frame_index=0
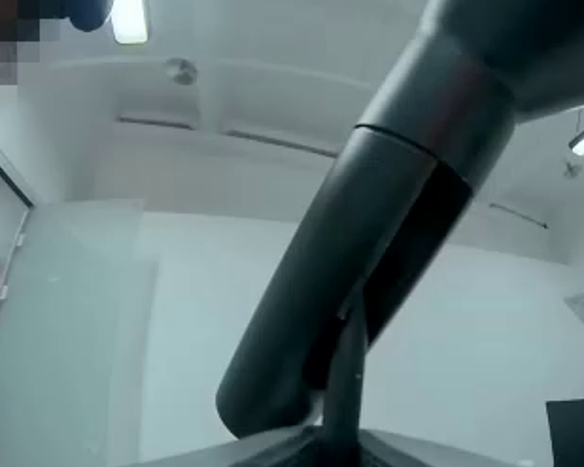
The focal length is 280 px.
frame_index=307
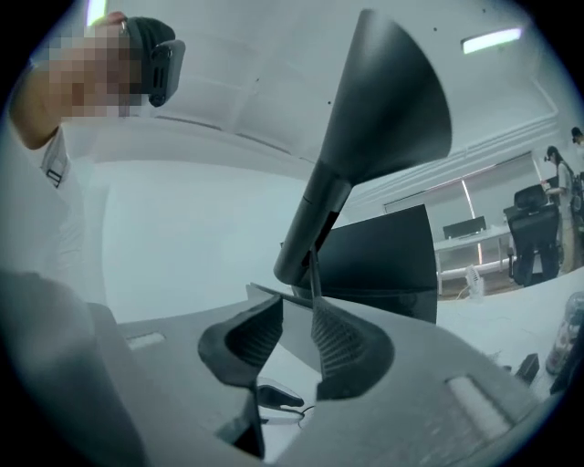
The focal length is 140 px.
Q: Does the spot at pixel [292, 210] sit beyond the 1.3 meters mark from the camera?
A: yes
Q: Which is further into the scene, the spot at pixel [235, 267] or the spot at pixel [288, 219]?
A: the spot at pixel [288, 219]
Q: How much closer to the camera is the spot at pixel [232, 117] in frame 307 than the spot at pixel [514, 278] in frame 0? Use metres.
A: 0.45 meters
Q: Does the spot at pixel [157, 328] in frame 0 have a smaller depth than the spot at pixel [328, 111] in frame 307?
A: yes
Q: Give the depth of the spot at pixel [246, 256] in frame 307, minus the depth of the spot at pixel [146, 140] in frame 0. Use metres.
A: -1.08 meters
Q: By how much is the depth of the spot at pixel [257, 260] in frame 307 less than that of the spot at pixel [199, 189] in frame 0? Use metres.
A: 0.76 meters
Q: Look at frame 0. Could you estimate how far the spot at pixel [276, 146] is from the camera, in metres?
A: around 2.84 meters
